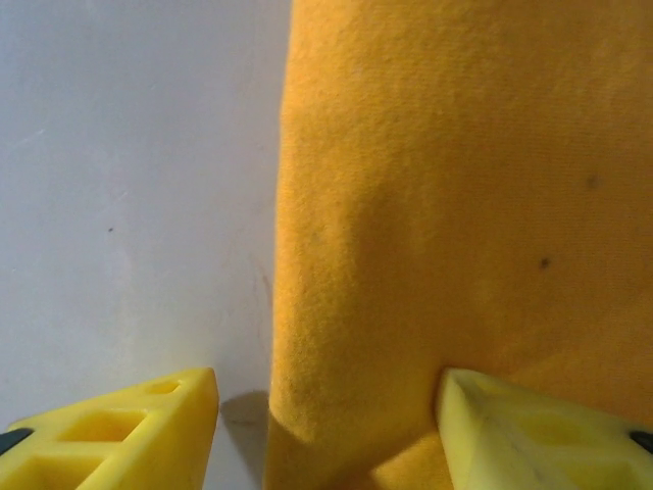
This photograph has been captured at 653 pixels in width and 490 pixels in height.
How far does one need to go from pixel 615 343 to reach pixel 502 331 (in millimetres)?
26

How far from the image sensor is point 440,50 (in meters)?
0.08

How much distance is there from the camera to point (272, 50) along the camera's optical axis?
0.09m

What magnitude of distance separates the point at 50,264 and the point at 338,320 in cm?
6.8

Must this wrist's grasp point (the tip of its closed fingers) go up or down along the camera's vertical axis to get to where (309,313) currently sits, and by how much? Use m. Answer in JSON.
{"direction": "up", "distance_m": 0.019}

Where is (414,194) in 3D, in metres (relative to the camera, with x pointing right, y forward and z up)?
(0.019, 0.085, 0.011)

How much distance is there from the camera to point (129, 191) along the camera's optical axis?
91mm

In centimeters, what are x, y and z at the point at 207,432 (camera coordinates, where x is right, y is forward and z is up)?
(-2.6, 8.8, -4.1)

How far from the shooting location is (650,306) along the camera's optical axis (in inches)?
3.55

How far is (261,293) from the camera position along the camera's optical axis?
0.09m

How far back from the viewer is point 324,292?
0.08 meters

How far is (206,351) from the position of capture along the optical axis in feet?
0.31

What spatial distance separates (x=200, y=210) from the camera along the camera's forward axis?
0.09 meters

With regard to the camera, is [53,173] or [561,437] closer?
[561,437]

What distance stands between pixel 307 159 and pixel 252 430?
0.07 m

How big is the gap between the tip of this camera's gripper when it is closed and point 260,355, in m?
0.02

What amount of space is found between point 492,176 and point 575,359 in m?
0.05

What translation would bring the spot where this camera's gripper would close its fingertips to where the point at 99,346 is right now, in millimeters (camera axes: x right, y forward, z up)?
(-55, 0, 10)

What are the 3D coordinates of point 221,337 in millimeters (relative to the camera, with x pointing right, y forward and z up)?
(-24, 94, -22)

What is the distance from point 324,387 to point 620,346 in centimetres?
6.8

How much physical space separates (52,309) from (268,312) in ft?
0.17

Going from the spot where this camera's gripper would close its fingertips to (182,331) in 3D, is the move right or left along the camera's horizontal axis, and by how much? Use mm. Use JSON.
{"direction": "left", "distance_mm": 35}

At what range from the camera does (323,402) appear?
8.6 centimetres
